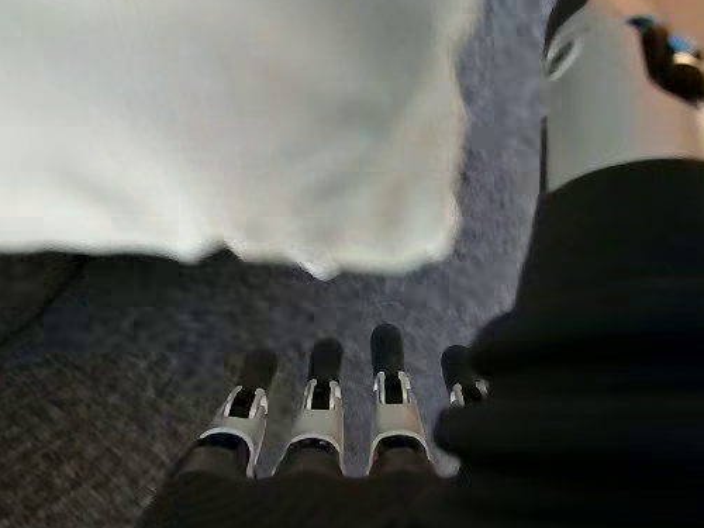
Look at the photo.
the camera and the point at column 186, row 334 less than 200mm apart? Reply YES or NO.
NO.
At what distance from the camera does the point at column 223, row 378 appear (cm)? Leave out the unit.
33.0
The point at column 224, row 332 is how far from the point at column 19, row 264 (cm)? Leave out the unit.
17.5
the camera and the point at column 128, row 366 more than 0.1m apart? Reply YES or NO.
YES.
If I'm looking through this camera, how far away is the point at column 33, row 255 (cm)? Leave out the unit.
36.0
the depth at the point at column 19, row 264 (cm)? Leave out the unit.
35.1
